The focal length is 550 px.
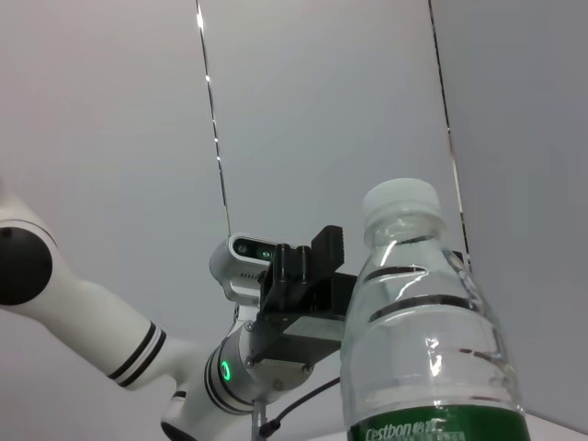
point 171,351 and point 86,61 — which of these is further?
point 86,61

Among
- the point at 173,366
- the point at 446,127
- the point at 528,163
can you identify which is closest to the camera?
the point at 173,366

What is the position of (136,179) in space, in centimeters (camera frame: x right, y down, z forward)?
(-25.0, -6.4, 85.2)

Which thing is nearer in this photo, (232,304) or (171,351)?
(171,351)

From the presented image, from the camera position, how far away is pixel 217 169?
881mm

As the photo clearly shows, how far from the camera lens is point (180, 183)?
2.844 ft

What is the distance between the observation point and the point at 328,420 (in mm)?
882

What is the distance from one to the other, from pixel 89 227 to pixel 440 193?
0.57 metres

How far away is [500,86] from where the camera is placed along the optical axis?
0.82m

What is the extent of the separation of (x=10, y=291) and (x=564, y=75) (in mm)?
657

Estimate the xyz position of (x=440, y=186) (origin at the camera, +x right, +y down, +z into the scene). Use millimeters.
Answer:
(243, -60, 967)

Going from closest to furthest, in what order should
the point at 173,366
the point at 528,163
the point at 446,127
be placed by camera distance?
1. the point at 173,366
2. the point at 528,163
3. the point at 446,127

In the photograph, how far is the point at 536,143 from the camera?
0.76m

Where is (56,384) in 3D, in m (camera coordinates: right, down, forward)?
(-0.348, 0.233, 0.803)

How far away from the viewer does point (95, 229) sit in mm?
834

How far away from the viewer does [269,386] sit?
0.47 m

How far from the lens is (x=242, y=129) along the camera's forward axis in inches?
35.20

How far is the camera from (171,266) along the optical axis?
85.6cm

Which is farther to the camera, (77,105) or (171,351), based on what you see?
(77,105)

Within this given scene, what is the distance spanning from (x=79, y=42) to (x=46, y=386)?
0.51 m

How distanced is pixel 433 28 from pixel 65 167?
2.150 ft

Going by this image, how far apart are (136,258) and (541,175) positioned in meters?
0.59

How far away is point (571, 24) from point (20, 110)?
75.0 centimetres
